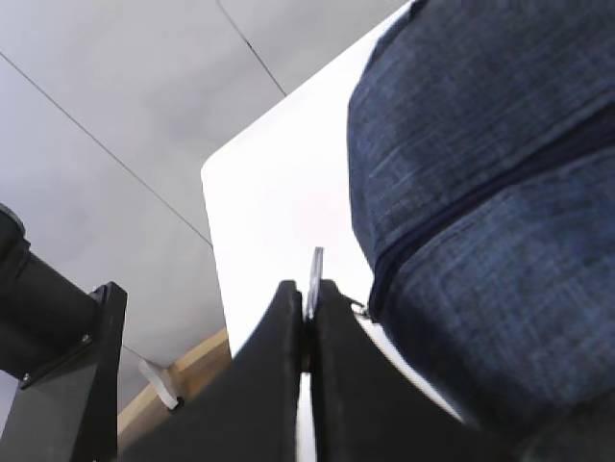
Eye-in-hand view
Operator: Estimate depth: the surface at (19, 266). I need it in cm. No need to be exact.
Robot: 41 centimeters.
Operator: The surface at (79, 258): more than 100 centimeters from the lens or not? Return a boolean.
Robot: True
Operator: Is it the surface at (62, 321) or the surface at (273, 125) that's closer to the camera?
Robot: The surface at (62, 321).
